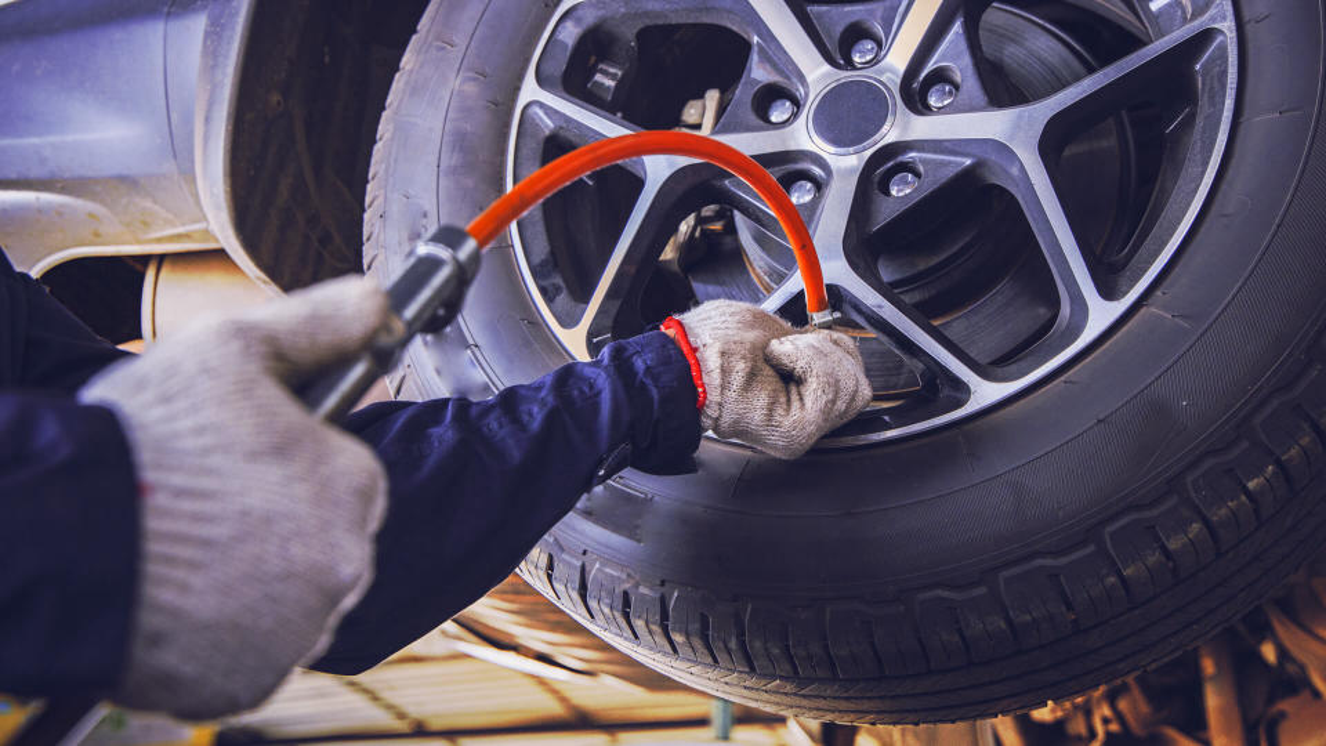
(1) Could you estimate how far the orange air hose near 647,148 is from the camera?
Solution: Approximately 68.6 cm.
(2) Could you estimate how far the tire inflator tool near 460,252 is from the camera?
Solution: Approximately 56.5 cm.
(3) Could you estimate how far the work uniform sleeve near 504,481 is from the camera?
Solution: Approximately 68.5 cm.
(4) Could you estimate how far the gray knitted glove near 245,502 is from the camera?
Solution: Approximately 50.1 cm.
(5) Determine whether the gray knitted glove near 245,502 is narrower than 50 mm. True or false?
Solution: False.
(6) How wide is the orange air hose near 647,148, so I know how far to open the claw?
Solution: Approximately 1.1 cm.
